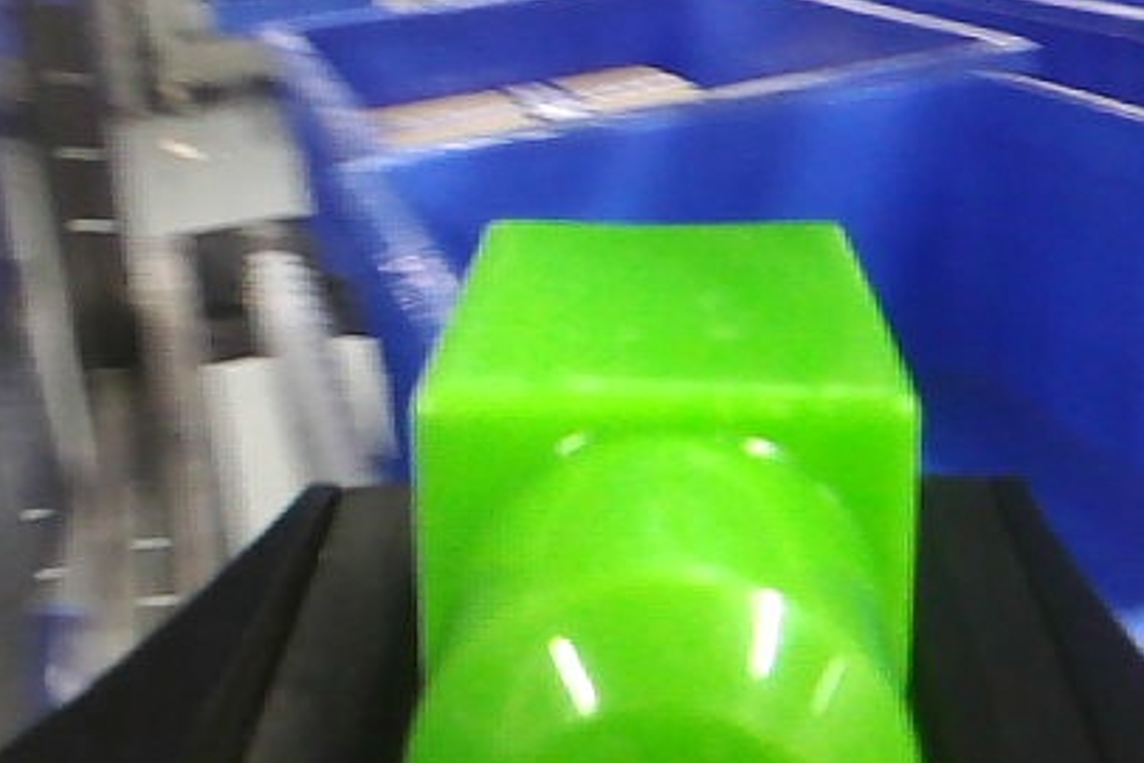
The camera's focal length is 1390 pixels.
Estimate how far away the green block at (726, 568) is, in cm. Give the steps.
Real span ≈ 3.2 cm
Edges: (421, 568), (911, 568)
Span in the image = 911 - 421 = 490 px
Distance from the camera = focal length × real span / span in the image = 1390 × 3.2 / 490 = 9.1 cm
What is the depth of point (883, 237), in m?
0.684
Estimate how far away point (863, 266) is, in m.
0.688
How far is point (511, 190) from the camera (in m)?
0.619
